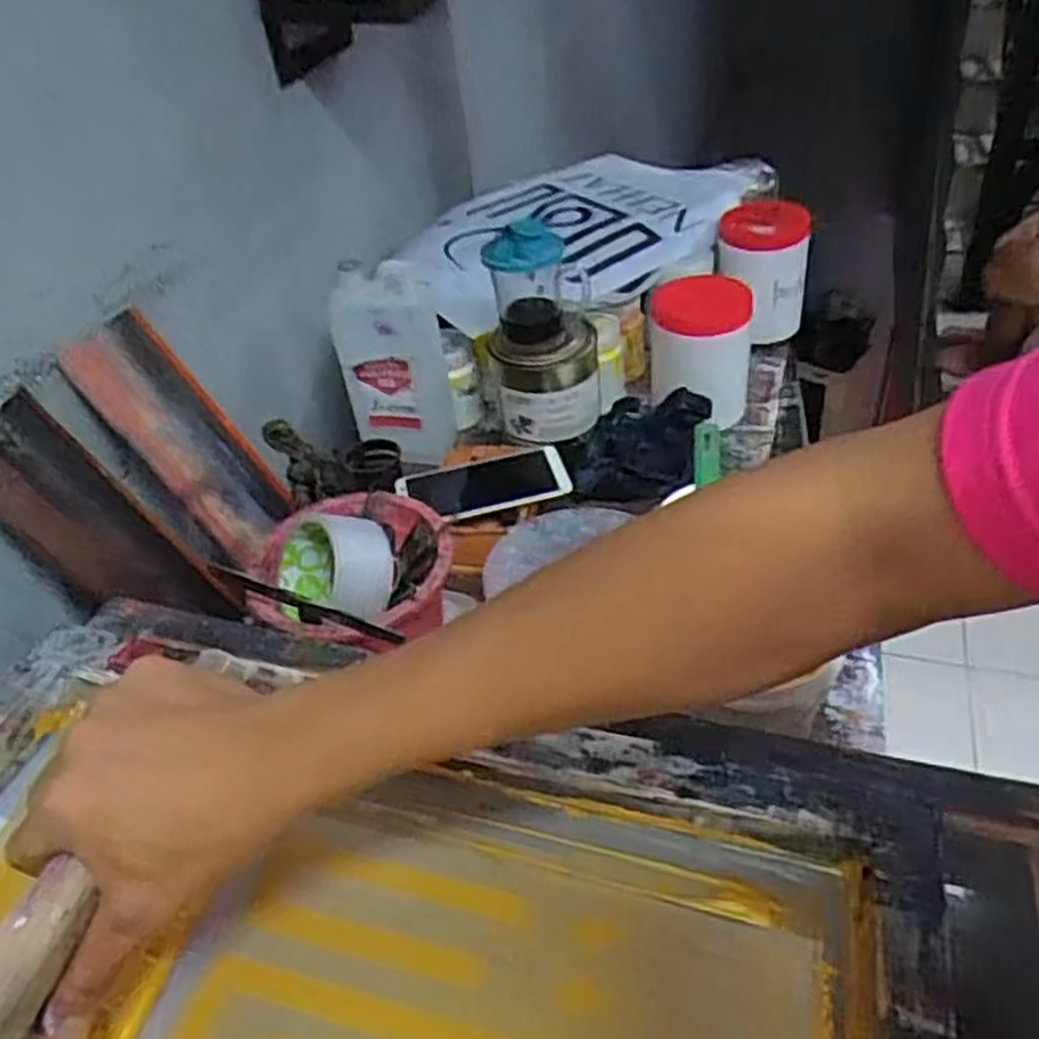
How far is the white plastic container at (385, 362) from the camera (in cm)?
92.4
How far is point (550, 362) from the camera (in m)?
0.839
